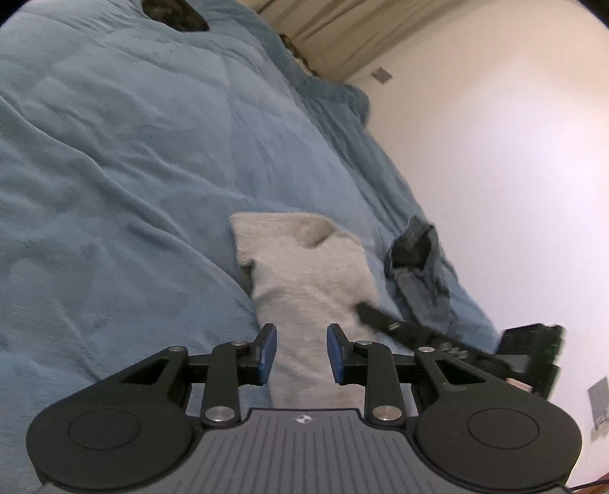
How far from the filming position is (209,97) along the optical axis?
40.7cm

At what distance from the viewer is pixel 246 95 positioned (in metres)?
0.52

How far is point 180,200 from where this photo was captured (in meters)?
0.26

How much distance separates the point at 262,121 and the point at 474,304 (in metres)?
0.78

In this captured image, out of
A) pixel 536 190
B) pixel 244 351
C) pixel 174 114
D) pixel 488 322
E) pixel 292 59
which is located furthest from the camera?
pixel 292 59

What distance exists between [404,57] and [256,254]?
72.20 inches

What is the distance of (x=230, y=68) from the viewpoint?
0.56 metres

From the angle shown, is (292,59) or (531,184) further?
(292,59)

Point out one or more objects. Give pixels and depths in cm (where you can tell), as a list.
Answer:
- grey knit garment (305, 274)
- blue bed cover (133, 171): 23.7 cm

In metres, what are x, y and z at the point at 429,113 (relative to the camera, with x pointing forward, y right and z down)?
(1.216, 0.634, -0.773)

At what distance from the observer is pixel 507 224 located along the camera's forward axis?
91.5 centimetres

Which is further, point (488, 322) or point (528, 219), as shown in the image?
point (528, 219)

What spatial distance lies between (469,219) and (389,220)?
1.284ft

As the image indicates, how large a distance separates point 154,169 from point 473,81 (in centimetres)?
157.0

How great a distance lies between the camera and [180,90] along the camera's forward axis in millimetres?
363

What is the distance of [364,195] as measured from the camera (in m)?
0.96

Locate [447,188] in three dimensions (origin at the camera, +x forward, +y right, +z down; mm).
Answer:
(1110, 618, -329)

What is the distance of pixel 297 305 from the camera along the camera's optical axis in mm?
229
